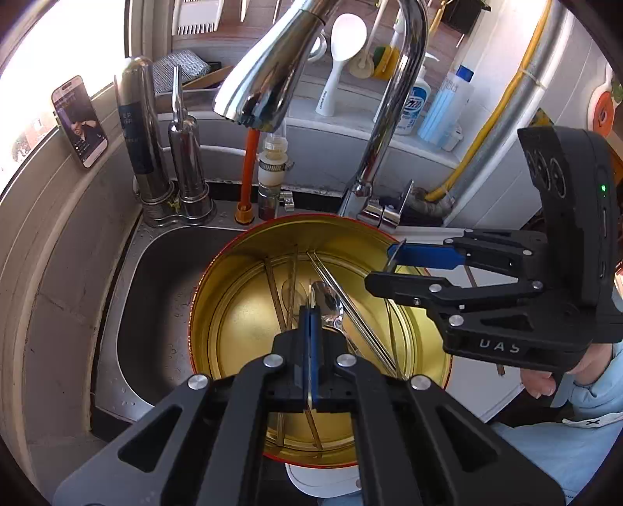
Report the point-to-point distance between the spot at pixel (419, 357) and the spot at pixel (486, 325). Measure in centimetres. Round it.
Around 23 centimeters.
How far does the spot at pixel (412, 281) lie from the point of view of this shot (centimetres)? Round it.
Looks like 13 centimeters.
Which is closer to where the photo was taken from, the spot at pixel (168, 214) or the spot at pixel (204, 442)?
The spot at pixel (204, 442), it seems.
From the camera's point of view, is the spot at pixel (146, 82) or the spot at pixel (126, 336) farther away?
the spot at pixel (126, 336)
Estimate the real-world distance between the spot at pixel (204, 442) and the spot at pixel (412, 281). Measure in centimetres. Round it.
roughly 13 centimeters
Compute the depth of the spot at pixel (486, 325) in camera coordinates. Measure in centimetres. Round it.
About 8 centimeters.
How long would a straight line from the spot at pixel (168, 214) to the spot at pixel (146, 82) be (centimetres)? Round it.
About 23 centimeters, straight-line.
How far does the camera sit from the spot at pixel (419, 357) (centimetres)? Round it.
Its depth is about 27 centimeters.
